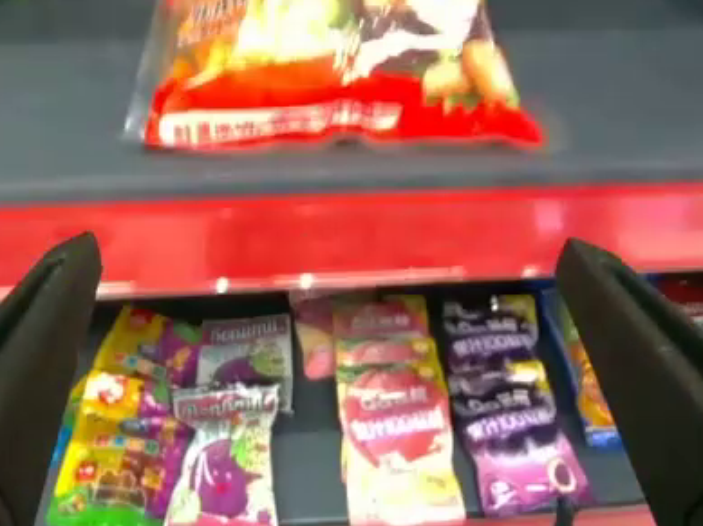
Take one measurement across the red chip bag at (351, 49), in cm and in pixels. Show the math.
Actual span ≈ 15.7 cm
Edges: (147, 49), (499, 49)
Apparent span = 499 - 147 = 352 px
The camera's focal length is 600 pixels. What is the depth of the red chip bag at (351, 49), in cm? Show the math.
Depth = focal length × actual span / apparent span = 600 × 15.7 / 352 = 26.8 cm
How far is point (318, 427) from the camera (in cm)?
61.6
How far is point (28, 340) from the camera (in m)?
0.093
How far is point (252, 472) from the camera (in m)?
0.564
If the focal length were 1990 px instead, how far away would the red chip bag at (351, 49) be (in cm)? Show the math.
Depth = focal length × actual span / apparent span = 1990 × 15.7 / 352 = 88.8 cm
